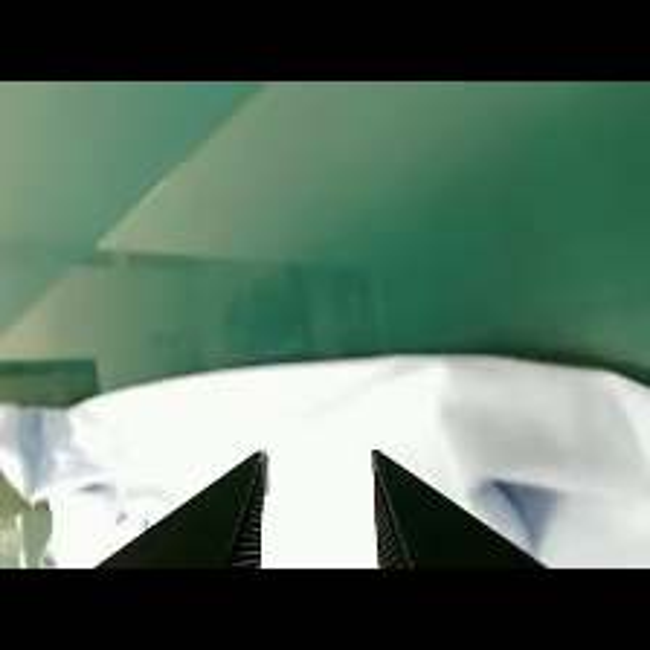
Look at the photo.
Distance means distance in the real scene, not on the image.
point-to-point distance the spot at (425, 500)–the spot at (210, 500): 4.3cm
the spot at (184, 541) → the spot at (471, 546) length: 4.9cm
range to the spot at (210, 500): 13.5cm
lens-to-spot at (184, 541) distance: 11.7cm
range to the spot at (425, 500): 13.2cm
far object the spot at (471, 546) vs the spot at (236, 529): the spot at (236, 529)
